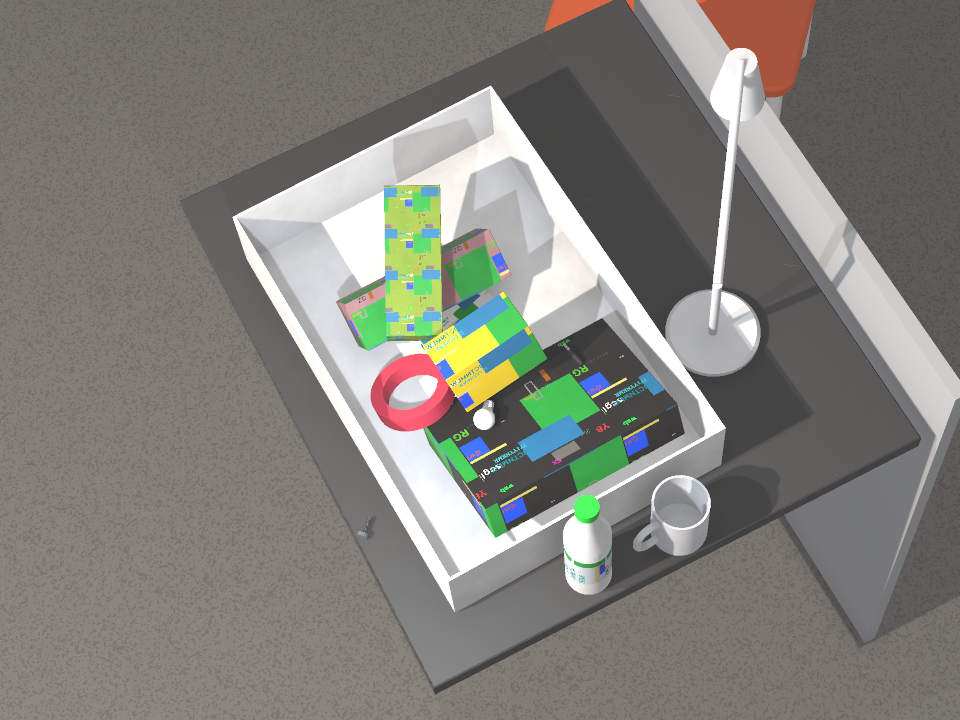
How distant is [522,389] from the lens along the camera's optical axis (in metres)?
2.62

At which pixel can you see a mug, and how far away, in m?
(677, 517), 2.607 m

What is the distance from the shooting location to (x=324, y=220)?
282.9cm

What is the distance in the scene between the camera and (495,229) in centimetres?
280.9

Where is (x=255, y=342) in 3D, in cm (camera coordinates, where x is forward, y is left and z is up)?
(275.8, 30.7, 2.4)

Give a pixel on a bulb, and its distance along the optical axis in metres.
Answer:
(485, 416), 2.569 metres

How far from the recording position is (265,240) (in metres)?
2.79

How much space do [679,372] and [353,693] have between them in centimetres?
113.6

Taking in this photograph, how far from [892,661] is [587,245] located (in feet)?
3.72

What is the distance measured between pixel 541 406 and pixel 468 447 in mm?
109

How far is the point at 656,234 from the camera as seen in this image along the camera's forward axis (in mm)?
2794

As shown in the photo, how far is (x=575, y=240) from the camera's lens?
2.75 metres

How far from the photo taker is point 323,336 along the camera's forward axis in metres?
2.75

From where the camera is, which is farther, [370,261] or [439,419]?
[370,261]

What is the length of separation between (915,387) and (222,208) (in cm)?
99.2

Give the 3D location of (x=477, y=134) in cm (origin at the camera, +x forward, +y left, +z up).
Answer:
(285.4, 0.4, 32.0)

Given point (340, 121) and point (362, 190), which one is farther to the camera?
point (340, 121)

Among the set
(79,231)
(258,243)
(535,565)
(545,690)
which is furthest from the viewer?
(79,231)

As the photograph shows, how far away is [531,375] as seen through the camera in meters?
2.64
